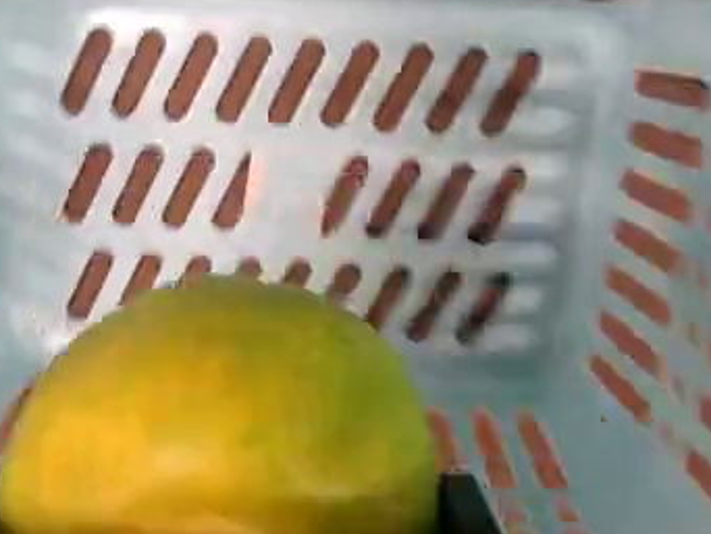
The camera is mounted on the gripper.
1. is the surface at (425, 131) further away than 800 millimetres from cam
Yes or no?
no
2. What depth does the camera see the surface at (246, 308) at? [mm] Just the number.
136
3. What's the camera's distance to the surface at (599, 491)? [mm] Just the number.
309
4. How much farther than the surface at (668, 287) is the surface at (352, 202) from the camera? [mm] Just the number.
52
